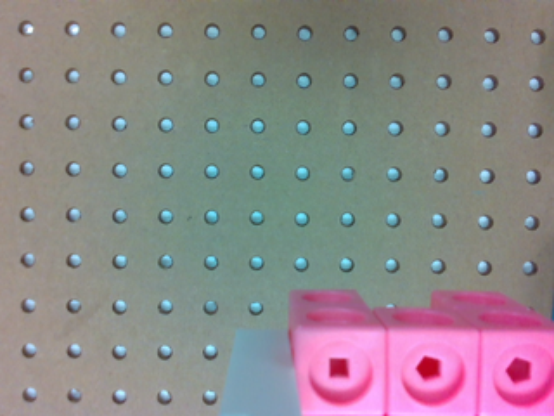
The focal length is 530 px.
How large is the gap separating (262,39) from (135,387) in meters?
0.200

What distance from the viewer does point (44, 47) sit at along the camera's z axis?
0.927ft

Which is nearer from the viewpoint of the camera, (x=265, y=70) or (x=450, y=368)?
(x=450, y=368)

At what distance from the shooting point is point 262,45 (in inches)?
11.13

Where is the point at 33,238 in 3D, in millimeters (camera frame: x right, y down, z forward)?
(-131, 17, 286)

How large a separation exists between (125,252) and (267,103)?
11.1cm

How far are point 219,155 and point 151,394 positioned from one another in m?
0.135

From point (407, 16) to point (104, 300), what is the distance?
0.222 metres

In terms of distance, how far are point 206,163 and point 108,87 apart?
0.065 m

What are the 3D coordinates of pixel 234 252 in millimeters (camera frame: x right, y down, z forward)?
(-24, 24, 287)

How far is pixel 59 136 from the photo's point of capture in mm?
284

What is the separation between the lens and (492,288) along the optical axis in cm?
29.1

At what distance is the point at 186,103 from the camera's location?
0.284 m

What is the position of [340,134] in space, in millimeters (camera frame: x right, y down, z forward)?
(33, -39, 285)

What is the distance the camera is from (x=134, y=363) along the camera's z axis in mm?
290

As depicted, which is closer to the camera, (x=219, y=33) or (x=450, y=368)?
(x=450, y=368)

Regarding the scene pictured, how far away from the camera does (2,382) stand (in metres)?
0.291

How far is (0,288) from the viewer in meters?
0.288

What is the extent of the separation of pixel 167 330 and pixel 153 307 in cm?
1.4

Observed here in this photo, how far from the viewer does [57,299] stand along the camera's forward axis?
0.288 m
